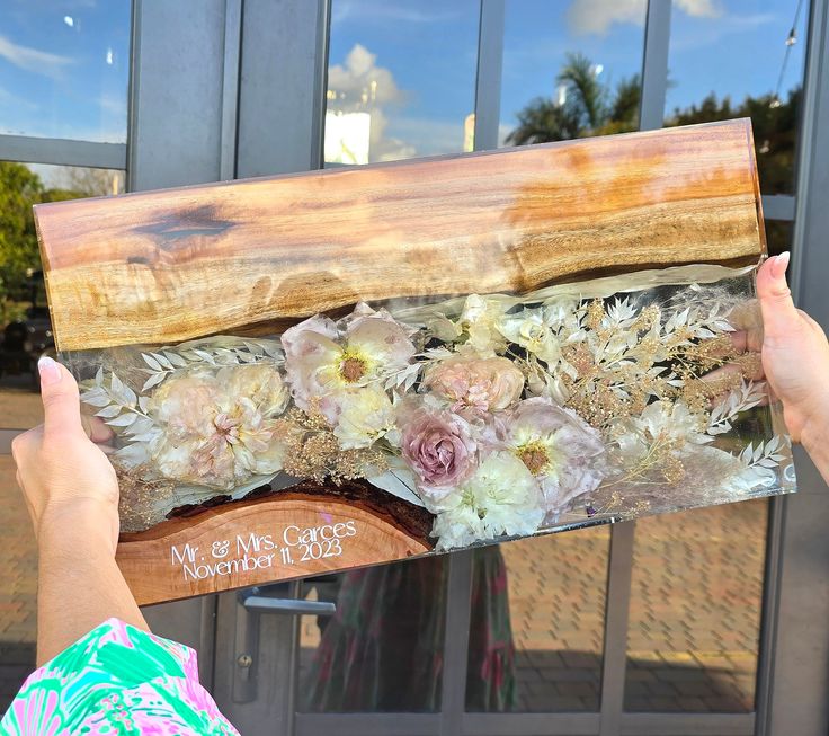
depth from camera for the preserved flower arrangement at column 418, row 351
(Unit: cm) 79 centimeters or so.
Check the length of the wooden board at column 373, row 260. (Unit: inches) Maybe 19 inches.
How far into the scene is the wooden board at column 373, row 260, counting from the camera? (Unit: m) Roughly 0.77 meters.
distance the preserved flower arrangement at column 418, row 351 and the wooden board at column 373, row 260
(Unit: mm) Approximately 70 millimeters.
